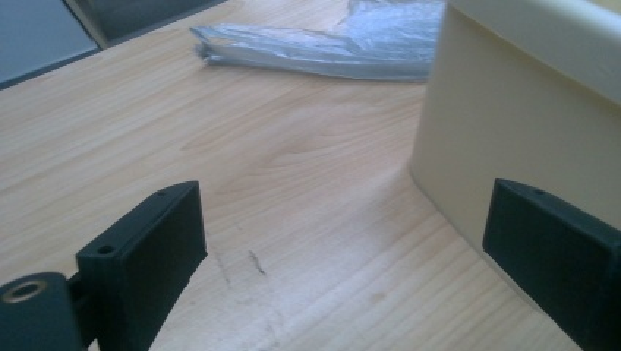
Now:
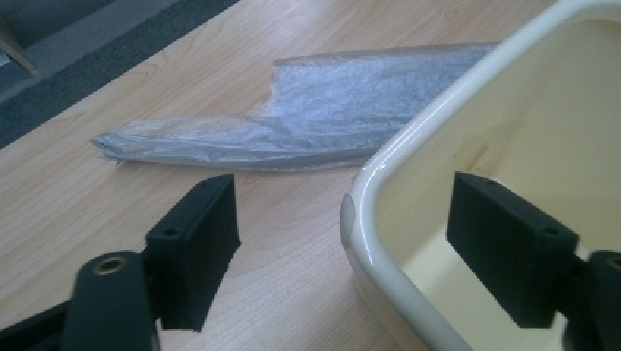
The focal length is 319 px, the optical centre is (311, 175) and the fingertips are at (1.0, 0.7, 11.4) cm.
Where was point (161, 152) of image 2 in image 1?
[245, 45]
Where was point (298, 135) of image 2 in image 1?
[367, 50]
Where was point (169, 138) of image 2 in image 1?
[256, 35]
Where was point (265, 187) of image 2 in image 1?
[331, 91]
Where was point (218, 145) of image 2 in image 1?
[297, 45]
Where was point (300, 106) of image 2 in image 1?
[371, 30]
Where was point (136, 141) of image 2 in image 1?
[228, 34]
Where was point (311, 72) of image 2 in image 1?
[383, 6]
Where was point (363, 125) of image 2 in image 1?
[428, 48]
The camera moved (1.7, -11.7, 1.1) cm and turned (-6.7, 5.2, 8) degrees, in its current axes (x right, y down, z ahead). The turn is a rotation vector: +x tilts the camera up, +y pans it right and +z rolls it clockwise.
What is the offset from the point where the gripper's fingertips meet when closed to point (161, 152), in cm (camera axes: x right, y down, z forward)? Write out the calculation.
In image 1: (245, 45)
Lens distortion: small
Corrected for the turn = (245, 45) rotated by (6.7, -5.2, -8) degrees = (188, 9)
Parallax in y = 9 - 152 = -143 px
Pixels from centre = 9 - 175 = -166 px
Depth = (focal length * move down - pixels from centre * move ahead) / parallax = (319 * (-11.7) - (-166) * 1.1) / (-143) = (-3732.3 - (-182.6)) / (-143) = -3549.7 / (-143) = 24.8 cm
Right of the camera = (x - centre x) * depth / focal length = (161 - 311) * 24.8 / 319 = -11.7 cm
Down from the camera = (y - centre y) * depth / focal length = (152 - 175) * 24.8 / 319 = -1.8 cm
From the fingertips = (right, down, depth) - fingertips = (-11.7, -1.8, 24.8) - (1.0, 0.7, 11.4) = (-12.7, -2.5, 13.4) cm
Between the fingers? no
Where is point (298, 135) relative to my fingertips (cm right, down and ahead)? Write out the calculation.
In image 1: (367, 50)
Lens distortion: small
Corrected for the turn = (367, 50) rotated by (6.7, -5.2, -8) degrees = (319, 1)
Parallax in y = 1 - 135 = -134 px
Pixels from centre = 1 - 175 = -174 px
Depth = (focal length * move down - pixels from centre * move ahead) / parallax = (319 * (-11.7) - (-174) * 1.1) / (-134) = (-3732.3 - (-191.4)) / (-134) = -3540.9 / (-134) = 26.4 cm
Right of the camera = (x - centre x) * depth / focal length = (298 - 311) * 26.4 / 319 = -1.1 cm
Down from the camera = (y - centre y) * depth / focal length = (135 - 175) * 26.4 / 319 = -3.3 cm
From the fingertips = (right, down, depth) - fingertips = (-1.1, -3.3, 26.4) - (1.0, 0.7, 11.4) = (-2.1, -4.0, 15.0) cm
Between the fingers? no
